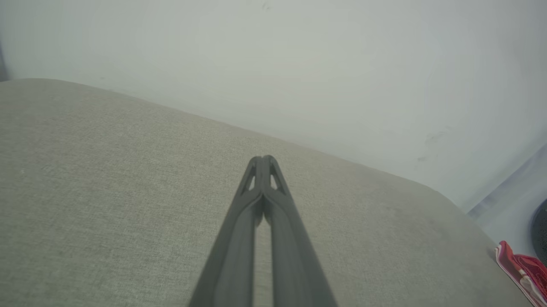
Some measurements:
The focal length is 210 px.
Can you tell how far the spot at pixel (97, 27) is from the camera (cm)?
About 52.0 cm.

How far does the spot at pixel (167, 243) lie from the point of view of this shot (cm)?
About 19.7 cm.

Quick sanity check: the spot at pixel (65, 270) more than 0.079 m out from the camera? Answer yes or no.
Yes.

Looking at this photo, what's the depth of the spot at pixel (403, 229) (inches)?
About 14.0 in.

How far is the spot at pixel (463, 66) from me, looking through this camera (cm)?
About 64.4 cm.

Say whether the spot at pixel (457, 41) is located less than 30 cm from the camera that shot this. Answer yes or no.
No.

